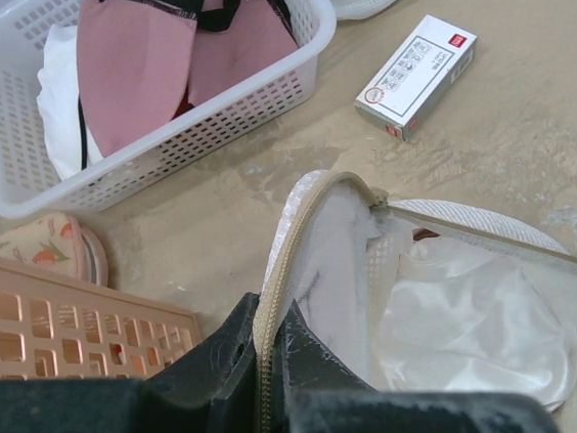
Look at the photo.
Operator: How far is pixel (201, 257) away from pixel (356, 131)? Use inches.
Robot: 7.8in.
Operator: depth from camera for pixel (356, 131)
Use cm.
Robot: 43.7cm.
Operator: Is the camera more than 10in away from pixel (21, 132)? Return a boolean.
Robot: True
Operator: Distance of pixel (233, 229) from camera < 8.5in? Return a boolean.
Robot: False
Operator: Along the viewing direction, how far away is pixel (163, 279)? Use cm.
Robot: 44.1cm.
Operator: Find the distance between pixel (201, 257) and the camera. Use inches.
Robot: 17.3in.
